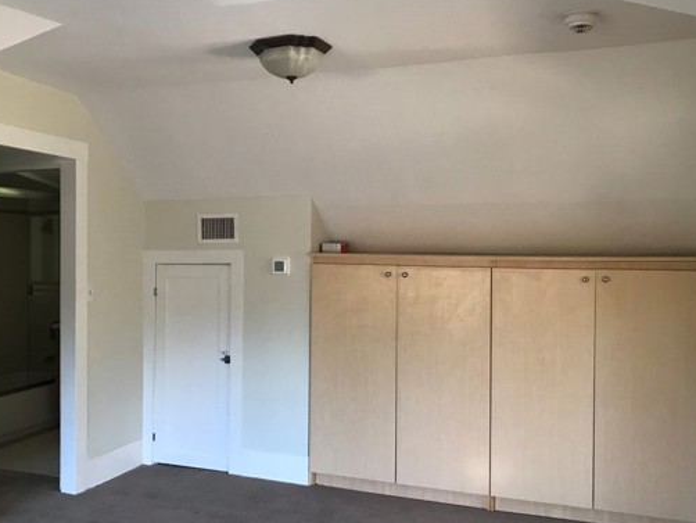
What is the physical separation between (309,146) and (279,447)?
216cm

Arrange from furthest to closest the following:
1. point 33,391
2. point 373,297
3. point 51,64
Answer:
point 33,391
point 373,297
point 51,64

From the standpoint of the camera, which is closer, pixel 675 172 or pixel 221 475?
pixel 675 172

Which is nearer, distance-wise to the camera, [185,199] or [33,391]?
[185,199]

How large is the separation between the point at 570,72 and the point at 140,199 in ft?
10.5

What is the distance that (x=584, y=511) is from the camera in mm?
4200

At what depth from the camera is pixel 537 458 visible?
423cm

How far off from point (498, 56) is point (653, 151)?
110cm

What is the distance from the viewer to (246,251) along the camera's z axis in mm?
4884

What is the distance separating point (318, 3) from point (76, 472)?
340 cm

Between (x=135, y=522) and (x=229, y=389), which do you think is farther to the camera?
(x=229, y=389)

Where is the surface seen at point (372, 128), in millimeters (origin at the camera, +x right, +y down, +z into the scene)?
(148, -827, 4109)

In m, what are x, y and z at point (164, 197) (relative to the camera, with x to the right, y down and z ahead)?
(-1.42, -0.49, 5.05)

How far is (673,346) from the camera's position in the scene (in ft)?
13.1

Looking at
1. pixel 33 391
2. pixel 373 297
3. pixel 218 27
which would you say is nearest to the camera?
pixel 218 27

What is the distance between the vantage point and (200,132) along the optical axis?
442cm

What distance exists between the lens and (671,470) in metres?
3.98

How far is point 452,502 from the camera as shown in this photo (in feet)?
14.6

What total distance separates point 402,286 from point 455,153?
3.15ft

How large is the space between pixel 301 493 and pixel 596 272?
7.95 ft

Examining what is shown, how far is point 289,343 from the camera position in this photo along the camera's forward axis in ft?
15.6

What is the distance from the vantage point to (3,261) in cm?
640

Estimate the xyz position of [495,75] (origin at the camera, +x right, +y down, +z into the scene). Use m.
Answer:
(0.80, -1.01, 3.64)
